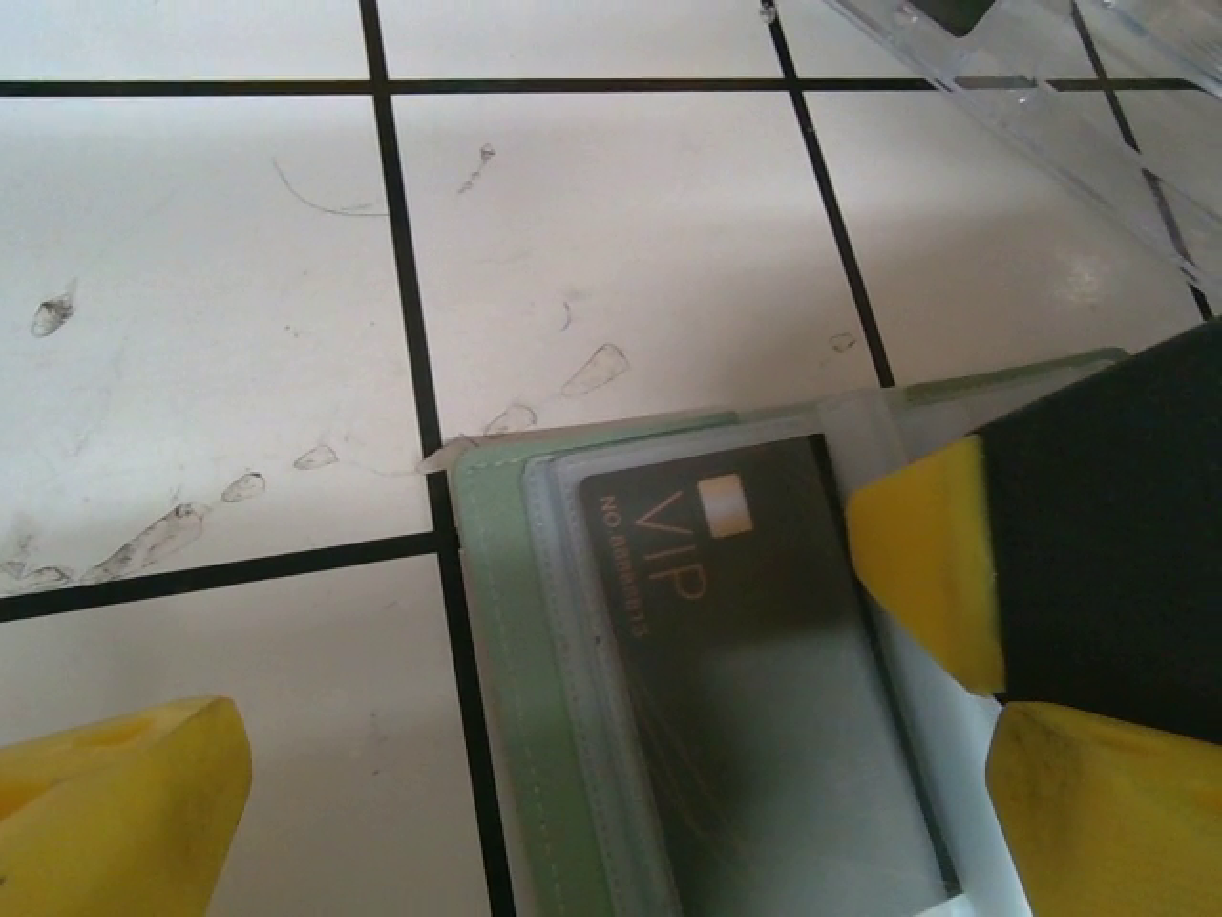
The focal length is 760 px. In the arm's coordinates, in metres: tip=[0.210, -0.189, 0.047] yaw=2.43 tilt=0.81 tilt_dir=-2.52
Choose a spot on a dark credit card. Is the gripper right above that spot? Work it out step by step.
Dark credit card: at (774, 763)
Going straight down, the gripper lands at: (561, 730)
Error right in the picture ≈ 0.036 m
Error up in the picture ≈ -0.006 m
Picture right, in the arm's axes = (cos(yaw), sin(yaw)) = (cos(2.43), sin(2.43)) = (-0.757, 0.653)
Picture up, in the arm's axes = (-sin(yaw), cos(yaw)) = (-0.653, -0.757)
Move = error right × picture right + error up × picture up = 0.036 × (-0.757, 0.653) + (-0.006) × (-0.653, -0.757) = (-0.023, 0.028) m
Goal = tip + move = (0.210, -0.189) + (-0.023, 0.028) = (0.187, -0.161) m
Length of the move = √((-0.023)² + 0.028²) = 0.036 m
Lined up (within 0.02 m)? 0.036 ≥ 0.02, so no
